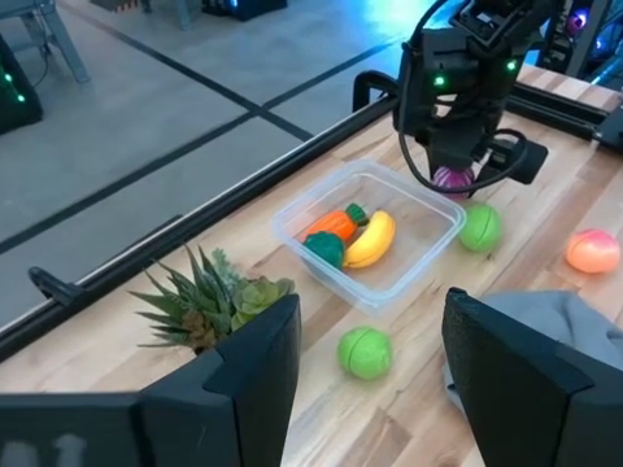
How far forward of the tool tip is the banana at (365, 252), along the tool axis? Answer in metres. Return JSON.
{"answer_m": 0.360}
